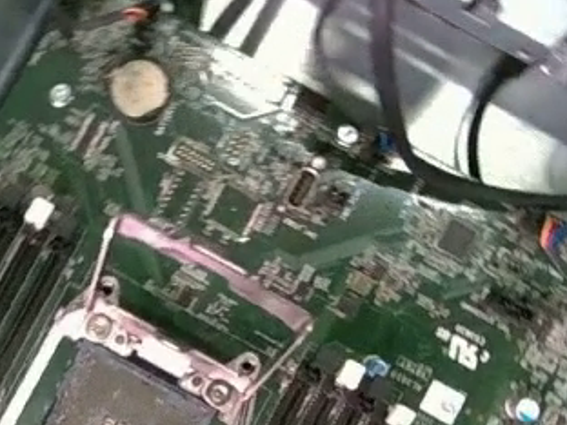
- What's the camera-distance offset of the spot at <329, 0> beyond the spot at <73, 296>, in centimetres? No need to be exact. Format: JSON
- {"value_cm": 4}
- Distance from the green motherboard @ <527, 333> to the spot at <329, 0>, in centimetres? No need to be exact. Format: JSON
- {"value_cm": 14}
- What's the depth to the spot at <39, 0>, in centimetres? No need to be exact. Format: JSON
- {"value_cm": 24}
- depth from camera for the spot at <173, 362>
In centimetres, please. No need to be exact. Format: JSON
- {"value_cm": 24}
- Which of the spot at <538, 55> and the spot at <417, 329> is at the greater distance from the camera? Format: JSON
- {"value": "spot at <417, 329>"}
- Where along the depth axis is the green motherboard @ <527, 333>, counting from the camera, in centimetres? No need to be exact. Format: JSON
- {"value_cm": 26}
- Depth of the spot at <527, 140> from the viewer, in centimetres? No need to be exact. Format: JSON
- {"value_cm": 28}
